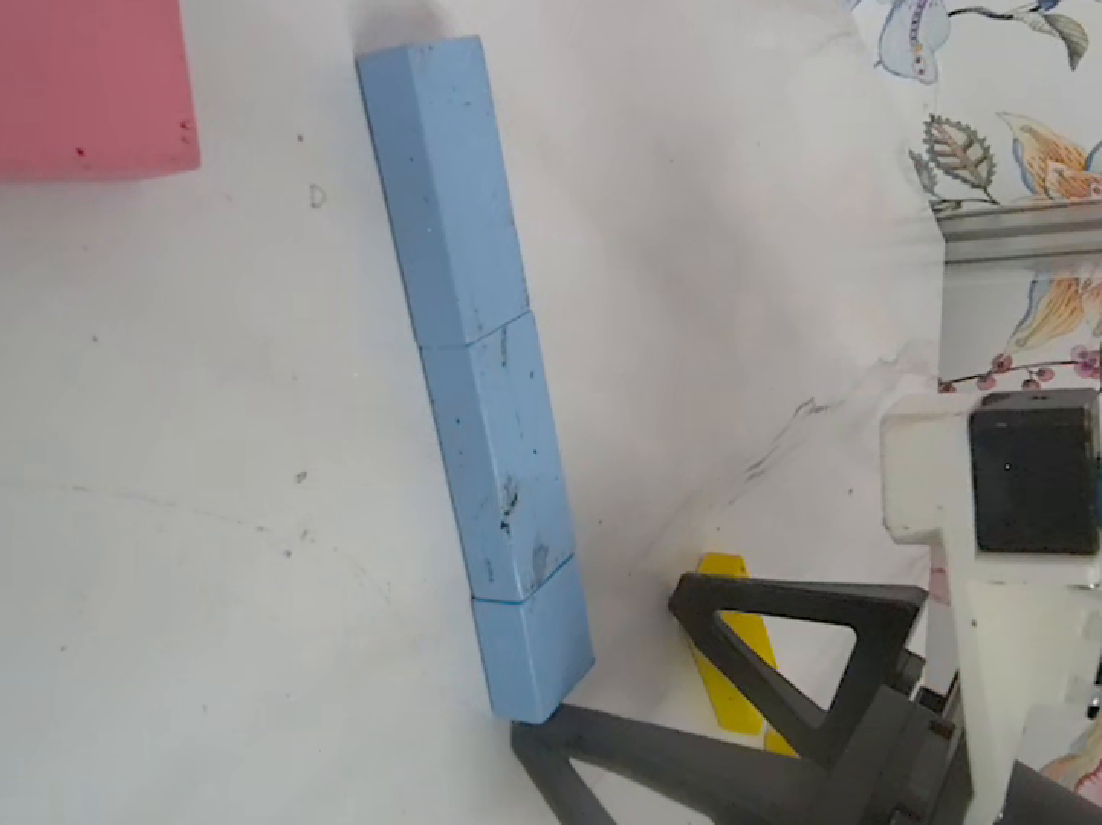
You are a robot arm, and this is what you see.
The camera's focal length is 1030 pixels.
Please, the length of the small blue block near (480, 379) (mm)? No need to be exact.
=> 58 millimetres
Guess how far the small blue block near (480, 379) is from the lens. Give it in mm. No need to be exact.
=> 229 millimetres
